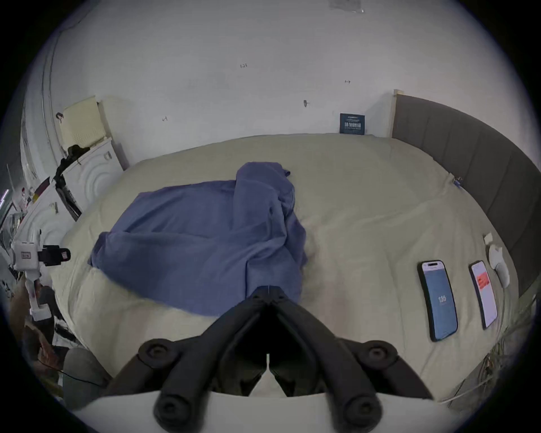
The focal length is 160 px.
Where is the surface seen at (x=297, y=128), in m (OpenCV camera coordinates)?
(0.175, -0.565, 0.917)

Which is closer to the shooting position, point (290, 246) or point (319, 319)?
point (319, 319)

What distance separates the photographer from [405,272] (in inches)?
7.84

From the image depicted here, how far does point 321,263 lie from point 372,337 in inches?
5.62

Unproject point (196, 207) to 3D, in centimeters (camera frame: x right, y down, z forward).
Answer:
(-18.4, -2.3, 36.8)

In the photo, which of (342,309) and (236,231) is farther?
(236,231)

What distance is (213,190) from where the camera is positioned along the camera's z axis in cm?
40.8

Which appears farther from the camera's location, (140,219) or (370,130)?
(370,130)

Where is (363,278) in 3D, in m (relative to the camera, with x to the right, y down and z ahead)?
(0.146, 0.097, 0.212)

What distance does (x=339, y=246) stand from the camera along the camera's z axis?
26.2cm

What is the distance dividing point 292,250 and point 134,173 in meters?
1.156

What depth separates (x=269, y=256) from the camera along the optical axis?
23.5cm

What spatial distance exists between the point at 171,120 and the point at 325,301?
132.8cm

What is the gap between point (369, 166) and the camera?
46.4 cm

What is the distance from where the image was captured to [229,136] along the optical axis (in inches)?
38.30

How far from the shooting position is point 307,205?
0.349m

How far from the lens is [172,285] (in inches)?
8.75

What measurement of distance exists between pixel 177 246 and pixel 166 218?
0.122 m

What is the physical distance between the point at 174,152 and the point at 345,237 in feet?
3.932

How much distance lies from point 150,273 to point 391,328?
15.99 inches

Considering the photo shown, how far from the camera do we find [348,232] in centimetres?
28.0

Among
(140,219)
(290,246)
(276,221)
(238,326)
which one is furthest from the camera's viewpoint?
(140,219)

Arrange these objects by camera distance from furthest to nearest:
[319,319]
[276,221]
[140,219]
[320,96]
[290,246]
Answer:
[320,96]
[140,219]
[276,221]
[290,246]
[319,319]
